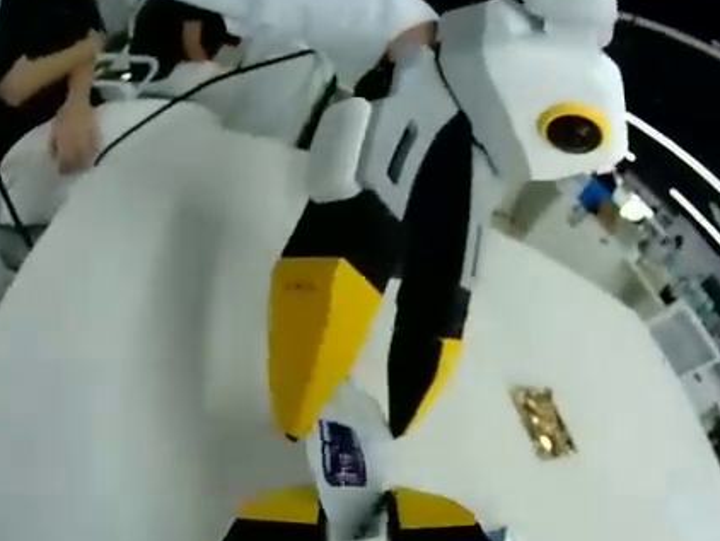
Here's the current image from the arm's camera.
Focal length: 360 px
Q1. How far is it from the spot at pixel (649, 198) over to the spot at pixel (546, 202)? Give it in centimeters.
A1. 242.0 centimeters.

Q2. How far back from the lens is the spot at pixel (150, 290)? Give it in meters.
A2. 0.168 meters.

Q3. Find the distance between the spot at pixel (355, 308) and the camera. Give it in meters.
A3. 0.095 meters.

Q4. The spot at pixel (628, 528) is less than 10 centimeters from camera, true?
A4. Nope.

